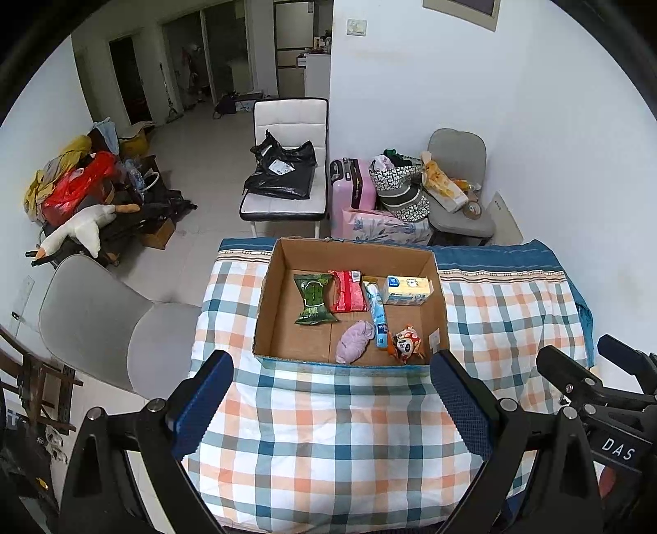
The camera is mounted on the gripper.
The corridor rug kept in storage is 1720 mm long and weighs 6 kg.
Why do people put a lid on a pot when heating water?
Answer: To trap heat so it boils faster.
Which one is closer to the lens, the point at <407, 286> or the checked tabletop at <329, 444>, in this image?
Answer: the checked tabletop
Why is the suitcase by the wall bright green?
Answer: It's actually pink.
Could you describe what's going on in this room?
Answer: A table with a checked cloth stands in a white-walled room, with an open cardboard box of small items on it and black robotic grippers reaching in from the sides. Chairs stand around the table, some holding bags and other belongings. A heap of clothes and a hallway with doorways can be seen further back.
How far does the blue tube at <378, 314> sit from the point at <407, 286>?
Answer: 8.8 centimetres
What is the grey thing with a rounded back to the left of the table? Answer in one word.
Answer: Chair
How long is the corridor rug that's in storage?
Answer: The corridor rug is 1720 mm long.
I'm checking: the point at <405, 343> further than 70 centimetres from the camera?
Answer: no
